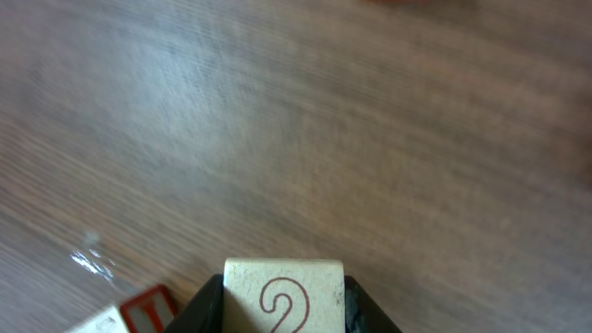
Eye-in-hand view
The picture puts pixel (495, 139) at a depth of 126 mm.
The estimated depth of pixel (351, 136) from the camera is 134 mm.
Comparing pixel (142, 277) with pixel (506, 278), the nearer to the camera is pixel (506, 278).
